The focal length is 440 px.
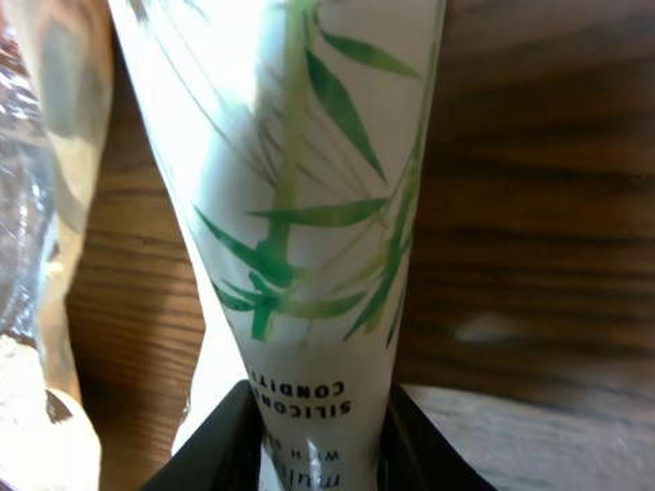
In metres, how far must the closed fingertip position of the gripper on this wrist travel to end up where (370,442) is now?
0.02

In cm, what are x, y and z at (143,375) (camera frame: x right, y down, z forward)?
(-6.1, 4.3, 14.5)

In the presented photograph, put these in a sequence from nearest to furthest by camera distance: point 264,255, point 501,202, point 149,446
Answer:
point 264,255, point 501,202, point 149,446

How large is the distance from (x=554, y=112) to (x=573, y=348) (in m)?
0.05

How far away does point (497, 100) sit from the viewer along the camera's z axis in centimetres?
8.0

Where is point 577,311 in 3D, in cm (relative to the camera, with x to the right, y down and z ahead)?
(4.8, 1.3, 8.5)

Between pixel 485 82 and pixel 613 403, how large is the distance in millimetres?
67

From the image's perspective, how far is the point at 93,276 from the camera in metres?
0.14

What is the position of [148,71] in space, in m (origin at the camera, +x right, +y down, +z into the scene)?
(-0.025, -0.025, 0.062)

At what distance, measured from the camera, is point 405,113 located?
0.201 ft

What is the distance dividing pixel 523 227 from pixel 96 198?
0.12 m

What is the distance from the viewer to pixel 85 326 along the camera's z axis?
15.0 cm

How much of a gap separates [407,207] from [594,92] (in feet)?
0.12

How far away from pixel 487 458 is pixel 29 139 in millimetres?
128

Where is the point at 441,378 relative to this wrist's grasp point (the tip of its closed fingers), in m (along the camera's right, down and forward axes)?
(0.028, -0.004, 0.006)

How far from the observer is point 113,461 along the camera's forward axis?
16.9cm

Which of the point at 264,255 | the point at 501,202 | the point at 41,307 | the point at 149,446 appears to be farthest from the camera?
the point at 149,446

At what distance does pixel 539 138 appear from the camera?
0.08 meters

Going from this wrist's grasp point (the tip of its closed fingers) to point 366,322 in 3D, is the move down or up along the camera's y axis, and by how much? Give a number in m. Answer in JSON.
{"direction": "up", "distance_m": 0.023}

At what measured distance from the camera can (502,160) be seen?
0.08 m

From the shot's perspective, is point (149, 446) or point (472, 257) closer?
point (472, 257)

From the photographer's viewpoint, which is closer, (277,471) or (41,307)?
(277,471)

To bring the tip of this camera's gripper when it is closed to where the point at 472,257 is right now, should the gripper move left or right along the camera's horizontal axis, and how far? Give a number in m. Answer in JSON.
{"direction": "right", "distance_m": 0.031}

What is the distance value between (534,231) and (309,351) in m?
0.05

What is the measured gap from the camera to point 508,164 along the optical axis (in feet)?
0.27

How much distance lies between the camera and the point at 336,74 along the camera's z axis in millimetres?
55

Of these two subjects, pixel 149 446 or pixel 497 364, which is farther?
pixel 149 446
